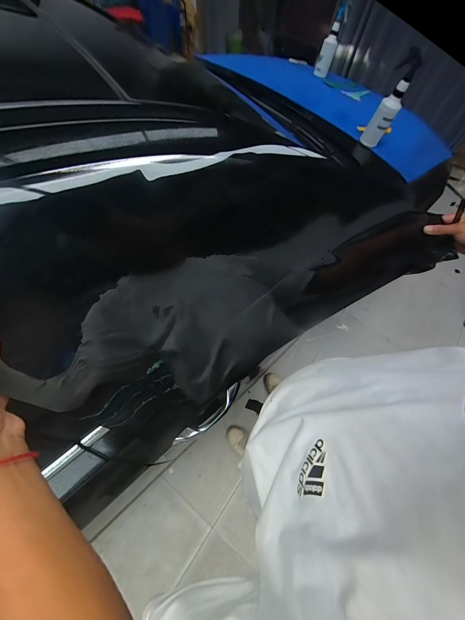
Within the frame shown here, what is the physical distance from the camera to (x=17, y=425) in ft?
0.91

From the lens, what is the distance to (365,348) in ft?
5.58

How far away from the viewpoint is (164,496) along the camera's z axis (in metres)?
1.21

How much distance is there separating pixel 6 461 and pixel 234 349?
0.46 metres

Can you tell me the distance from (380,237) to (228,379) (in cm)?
63.7

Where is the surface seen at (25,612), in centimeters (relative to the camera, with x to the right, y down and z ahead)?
(-17.7, 25.9, 20.0)

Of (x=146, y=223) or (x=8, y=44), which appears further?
(x=8, y=44)

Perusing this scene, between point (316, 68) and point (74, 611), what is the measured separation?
2.13 m

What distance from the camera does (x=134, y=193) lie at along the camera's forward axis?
700 millimetres

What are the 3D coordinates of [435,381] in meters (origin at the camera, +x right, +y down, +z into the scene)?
(0.191, 0.068, 0.219)

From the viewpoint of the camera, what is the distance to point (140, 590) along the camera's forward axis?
97.8 cm

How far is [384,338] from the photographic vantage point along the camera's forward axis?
5.596 feet

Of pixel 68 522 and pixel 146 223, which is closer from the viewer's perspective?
pixel 68 522

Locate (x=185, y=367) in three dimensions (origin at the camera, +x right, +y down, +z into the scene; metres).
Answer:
(-0.129, 0.158, 0.644)

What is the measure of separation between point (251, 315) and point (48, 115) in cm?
58.0

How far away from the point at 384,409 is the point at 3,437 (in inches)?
15.52

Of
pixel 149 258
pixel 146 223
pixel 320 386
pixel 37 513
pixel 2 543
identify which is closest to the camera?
pixel 2 543

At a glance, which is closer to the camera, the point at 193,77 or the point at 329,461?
the point at 329,461

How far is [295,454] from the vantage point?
10.15 inches

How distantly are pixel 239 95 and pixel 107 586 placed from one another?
1.23m

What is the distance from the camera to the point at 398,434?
0.19 meters

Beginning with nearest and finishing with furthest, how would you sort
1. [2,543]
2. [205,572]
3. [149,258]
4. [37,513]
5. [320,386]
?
[2,543], [37,513], [320,386], [149,258], [205,572]

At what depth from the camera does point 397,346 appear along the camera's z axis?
5.590 feet
